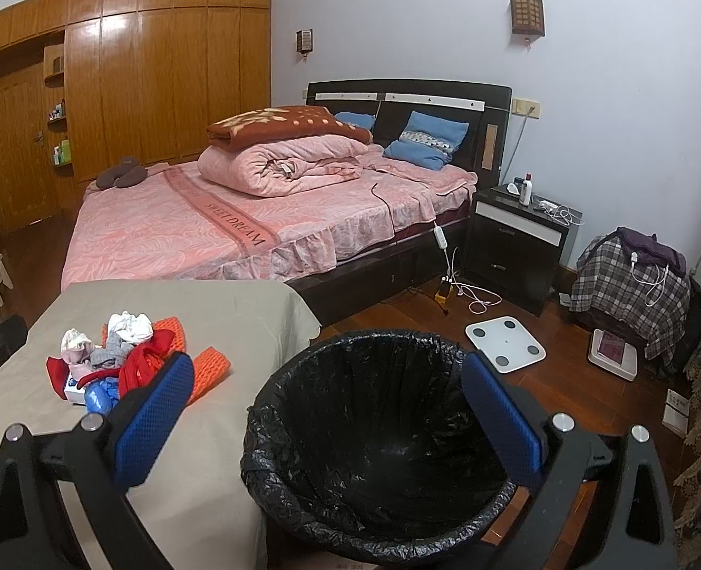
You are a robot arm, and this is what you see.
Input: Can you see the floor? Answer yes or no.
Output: yes
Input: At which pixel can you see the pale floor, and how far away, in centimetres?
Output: not in the image
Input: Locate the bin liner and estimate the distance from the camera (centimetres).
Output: (380, 447), 49.9 centimeters
